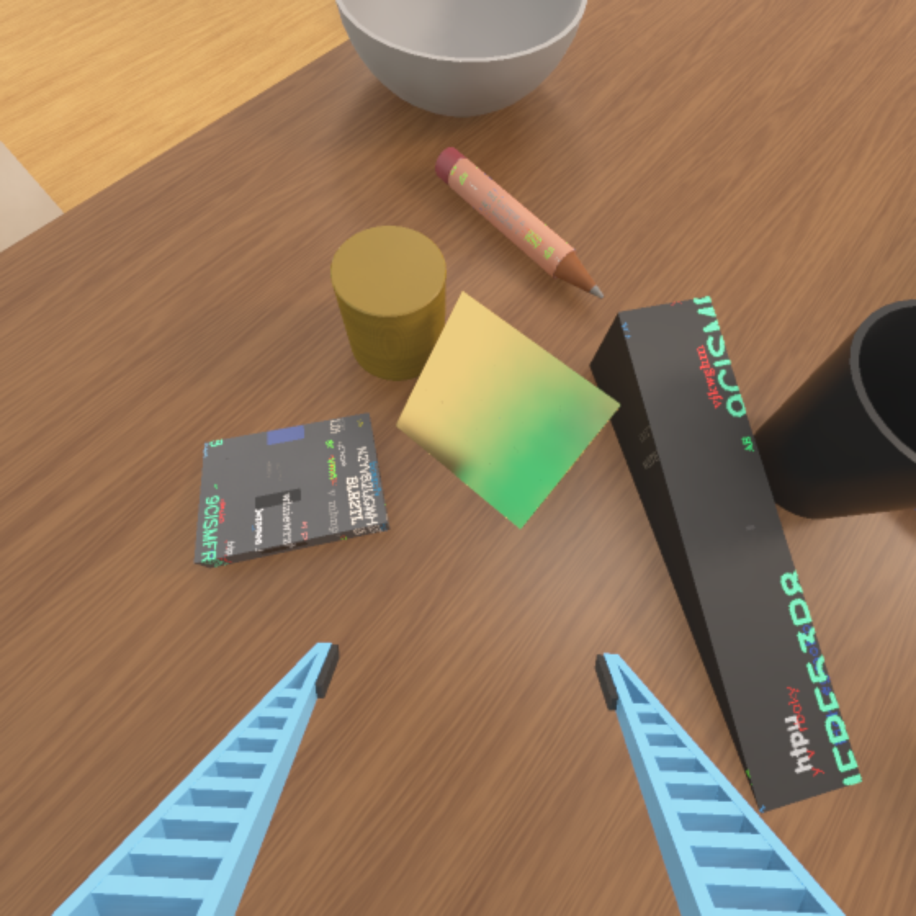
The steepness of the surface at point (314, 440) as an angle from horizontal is 14°.
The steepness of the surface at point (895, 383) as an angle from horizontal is 81°.
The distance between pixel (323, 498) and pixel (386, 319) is 3 in.
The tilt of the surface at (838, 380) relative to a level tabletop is 81°.
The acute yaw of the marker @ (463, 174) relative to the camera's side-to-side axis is 49°.
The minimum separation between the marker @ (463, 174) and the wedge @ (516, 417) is 3 in.
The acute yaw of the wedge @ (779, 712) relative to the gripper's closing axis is 75°.
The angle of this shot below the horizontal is 69°.
